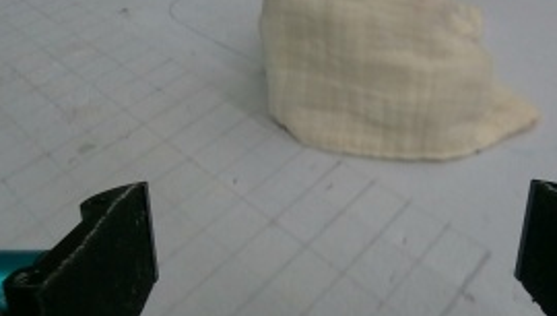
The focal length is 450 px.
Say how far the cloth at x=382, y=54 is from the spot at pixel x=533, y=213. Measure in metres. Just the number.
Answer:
0.128
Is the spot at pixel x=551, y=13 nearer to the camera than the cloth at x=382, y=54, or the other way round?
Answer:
cloth at x=382, y=54
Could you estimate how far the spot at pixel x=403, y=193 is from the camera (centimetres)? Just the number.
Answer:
20.3
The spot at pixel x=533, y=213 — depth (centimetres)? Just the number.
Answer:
9.3
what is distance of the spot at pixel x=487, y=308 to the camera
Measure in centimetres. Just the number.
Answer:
16.0
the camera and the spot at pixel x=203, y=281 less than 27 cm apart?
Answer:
yes
